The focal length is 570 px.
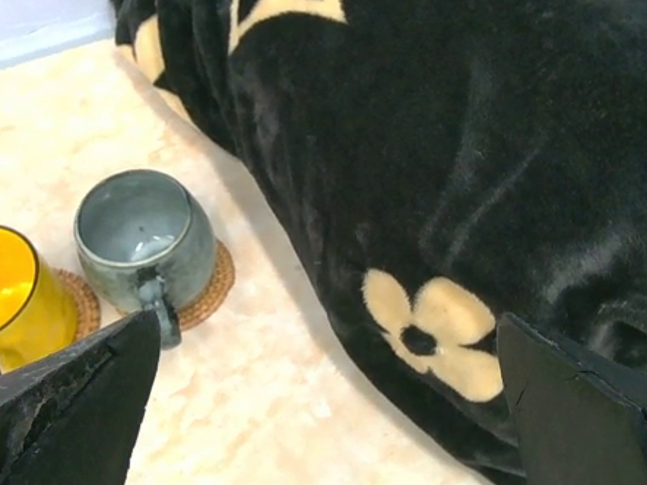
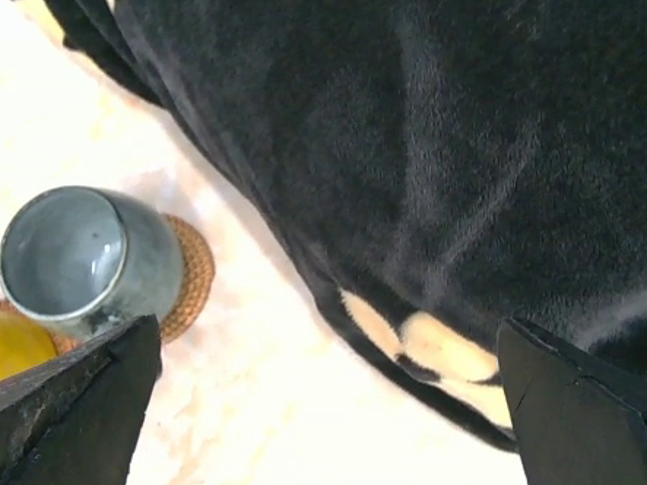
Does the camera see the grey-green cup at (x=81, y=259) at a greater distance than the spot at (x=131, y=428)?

yes

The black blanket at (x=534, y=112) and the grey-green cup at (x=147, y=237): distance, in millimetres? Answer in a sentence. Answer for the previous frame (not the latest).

From the black blanket at (x=534, y=112) to the grey-green cup at (x=147, y=237) it is 327 millimetres.

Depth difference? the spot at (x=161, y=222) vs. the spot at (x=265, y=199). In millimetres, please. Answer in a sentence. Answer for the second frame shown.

Subtracting the depth of the spot at (x=265, y=199) from that of the spot at (x=161, y=222) gives 100 millimetres.

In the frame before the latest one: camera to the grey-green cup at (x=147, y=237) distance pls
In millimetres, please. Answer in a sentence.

The distance from the camera to the grey-green cup at (x=147, y=237) is 471 millimetres.

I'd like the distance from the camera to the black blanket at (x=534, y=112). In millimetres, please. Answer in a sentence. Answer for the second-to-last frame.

Along the camera's viewing axis, the black blanket at (x=534, y=112) is 253 millimetres out.

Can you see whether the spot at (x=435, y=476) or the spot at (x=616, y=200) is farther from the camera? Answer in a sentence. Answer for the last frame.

As for the spot at (x=435, y=476) and the spot at (x=616, y=200), the farther away is the spot at (x=435, y=476).

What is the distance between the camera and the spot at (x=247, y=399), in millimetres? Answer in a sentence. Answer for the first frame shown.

The image puts the spot at (x=247, y=399) at a depth of 425 millimetres.

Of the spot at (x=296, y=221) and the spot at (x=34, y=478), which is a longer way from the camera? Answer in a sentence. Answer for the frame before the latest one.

Of the spot at (x=296, y=221) and the spot at (x=34, y=478), the one with the larger depth is the spot at (x=296, y=221).

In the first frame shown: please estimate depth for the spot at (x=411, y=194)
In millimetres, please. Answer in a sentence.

The depth of the spot at (x=411, y=194) is 292 millimetres.

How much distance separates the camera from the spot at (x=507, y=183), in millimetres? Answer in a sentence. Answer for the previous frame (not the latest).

Along the camera's viewing axis, the spot at (x=507, y=183) is 260 millimetres out.

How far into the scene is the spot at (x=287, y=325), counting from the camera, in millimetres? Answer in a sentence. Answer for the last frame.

Seen from the camera, the spot at (x=287, y=325) lies at a depth of 391 millimetres.

